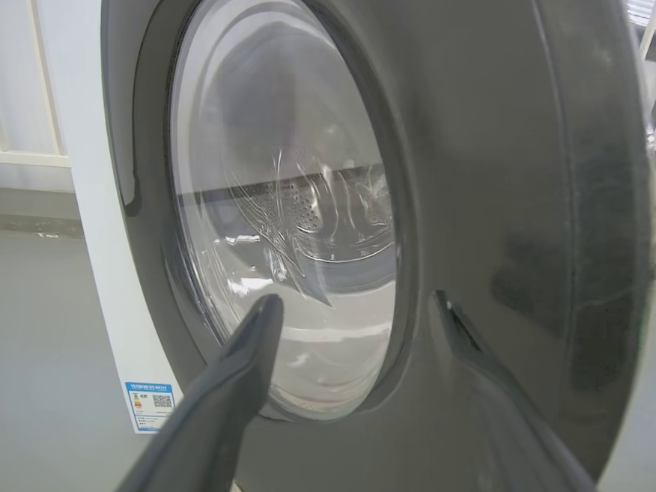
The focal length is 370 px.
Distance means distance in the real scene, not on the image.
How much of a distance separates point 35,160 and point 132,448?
108.9 cm

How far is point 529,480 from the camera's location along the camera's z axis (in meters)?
0.059

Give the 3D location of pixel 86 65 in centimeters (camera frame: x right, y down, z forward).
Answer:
(-23.4, -17.6, 37.0)

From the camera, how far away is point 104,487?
54.1 centimetres

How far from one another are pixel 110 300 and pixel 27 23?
1.072m

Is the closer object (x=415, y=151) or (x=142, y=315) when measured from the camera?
(x=415, y=151)

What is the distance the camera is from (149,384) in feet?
1.820

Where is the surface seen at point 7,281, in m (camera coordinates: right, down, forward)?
(-0.816, 0.091, 0.992)

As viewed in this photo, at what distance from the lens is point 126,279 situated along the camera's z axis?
47.7 cm

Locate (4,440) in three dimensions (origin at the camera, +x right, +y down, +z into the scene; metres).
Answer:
(-0.502, 0.302, 0.598)

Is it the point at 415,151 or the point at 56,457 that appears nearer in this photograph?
the point at 415,151

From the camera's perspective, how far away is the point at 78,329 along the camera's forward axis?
0.846m

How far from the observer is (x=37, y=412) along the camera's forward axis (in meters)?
0.649

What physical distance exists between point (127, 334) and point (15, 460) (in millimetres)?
287

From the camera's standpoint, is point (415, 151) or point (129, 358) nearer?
point (415, 151)

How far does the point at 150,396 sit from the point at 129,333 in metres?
0.115

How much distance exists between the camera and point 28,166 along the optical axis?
4.355 feet

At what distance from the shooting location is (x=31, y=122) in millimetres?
1199

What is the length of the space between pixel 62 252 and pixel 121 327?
0.834 m

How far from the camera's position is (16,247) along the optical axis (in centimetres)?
116.1

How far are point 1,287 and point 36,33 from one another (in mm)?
696
